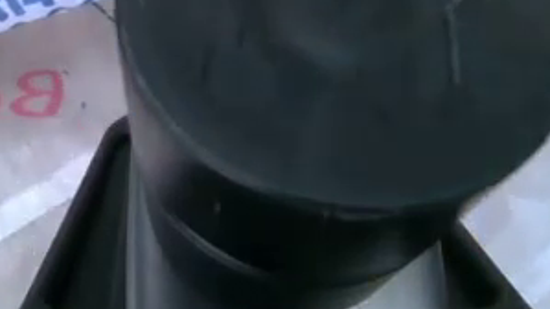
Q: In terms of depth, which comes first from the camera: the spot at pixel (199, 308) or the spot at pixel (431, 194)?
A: the spot at pixel (431, 194)
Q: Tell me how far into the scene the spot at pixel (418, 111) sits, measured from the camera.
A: approximately 4.8 centimeters
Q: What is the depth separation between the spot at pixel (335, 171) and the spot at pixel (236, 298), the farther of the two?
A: approximately 2.1 centimeters
